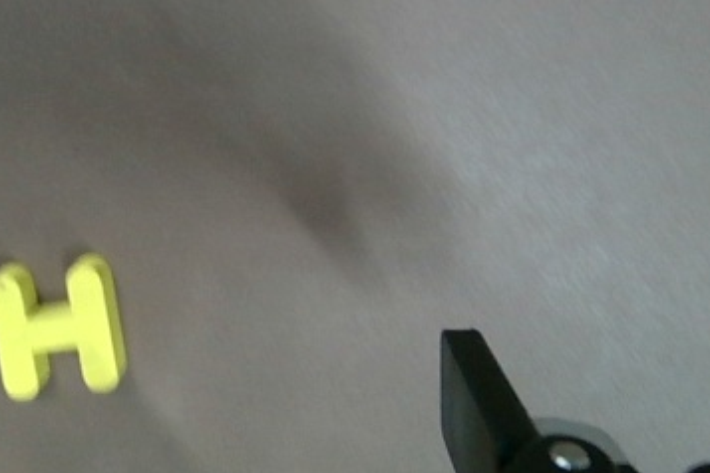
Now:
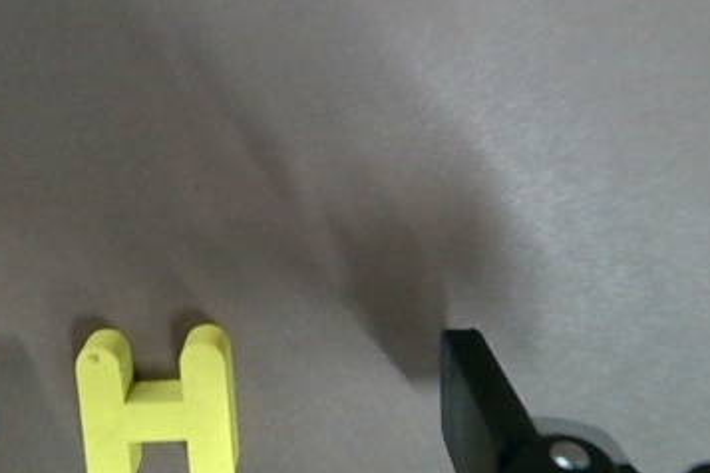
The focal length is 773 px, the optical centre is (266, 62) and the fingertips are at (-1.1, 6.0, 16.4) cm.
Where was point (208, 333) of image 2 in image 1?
[89, 263]
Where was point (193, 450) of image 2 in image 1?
[84, 356]
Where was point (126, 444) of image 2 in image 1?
[31, 353]
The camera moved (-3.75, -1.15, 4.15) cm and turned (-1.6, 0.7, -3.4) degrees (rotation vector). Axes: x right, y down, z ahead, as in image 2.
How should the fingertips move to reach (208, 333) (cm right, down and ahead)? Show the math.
Same point in image 1: (89, 263)
Lens distortion: small
Without the rotation = (89, 263) rotated by (1.6, -0.7, 3.4) degrees = (69, 230)
Disparity in x = 69 - 208 = -139 px
Pixels from centre = 69 - 266 = -197 px
Depth = (focal length * move right - pixels from centre * move ahead) / disparity = (773 * (-3.75) - (-197) * 4.15) / (-139) = (-2898.75 - (-817.55)) / (-139) = -2081.2 / (-139) = 15.0 cm
Right of the camera = (x - centre x) * depth / focal length = (208 - 266) * 15.0 / 773 = -1.1 cm
Down from the camera = (y - centre y) * depth / focal length = (333 - 62) * 15.0 / 773 = 5.3 cm
Offset = (right, down, depth) - fingertips = (-1.1, 5.3, 15.0) - (-1.1, 6.0, 16.4) = (0.0, -0.7, -1.4) cm
If I closed now, would that point be between the fingertips? yes
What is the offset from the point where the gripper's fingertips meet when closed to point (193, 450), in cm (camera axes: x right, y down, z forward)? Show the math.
Same point in image 1: (84, 356)
Lens distortion: small
Without the rotation = (84, 356) rotated by (1.6, -0.7, 3.4) degrees = (59, 321)
Disparity in x = 59 - 193 = -134 px
Pixels from centre = 59 - 266 = -207 px
Depth = (focal length * move right - pixels from centre * move ahead) / disparity = (773 * (-3.75) - (-207) * 4.15) / (-134) = (-2898.75 - (-859.05)) / (-134) = -2039.7 / (-134) = 15.2 cm
Right of the camera = (x - centre x) * depth / focal length = (193 - 266) * 15.2 / 773 = -1.4 cm
Down from the camera = (y - centre y) * depth / focal length = (450 - 62) * 15.2 / 773 = 7.6 cm
Offset = (right, down, depth) - fingertips = (-1.4, 7.6, 15.2) - (-1.1, 6.0, 16.4) = (-0.3, 1.6, -1.2) cm
If I closed now, would that point be between the fingertips? maybe
